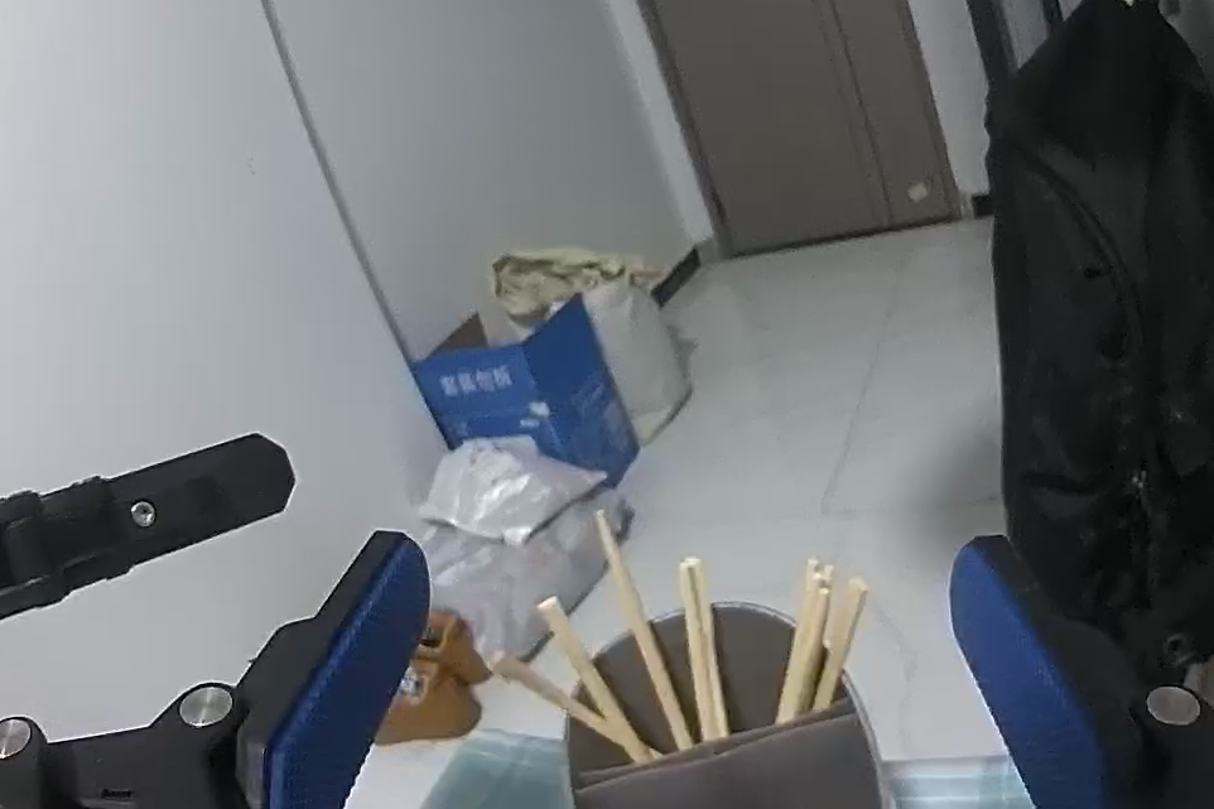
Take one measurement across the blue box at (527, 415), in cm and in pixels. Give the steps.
Real size ~ 34.7 cm
Endpoints: (452, 445), (612, 382)
Size in the image = sqrt((612 - 452)**2 + (445 - 382)**2) = 172 px
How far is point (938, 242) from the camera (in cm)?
228.2
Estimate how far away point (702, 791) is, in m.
0.246
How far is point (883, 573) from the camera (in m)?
1.093
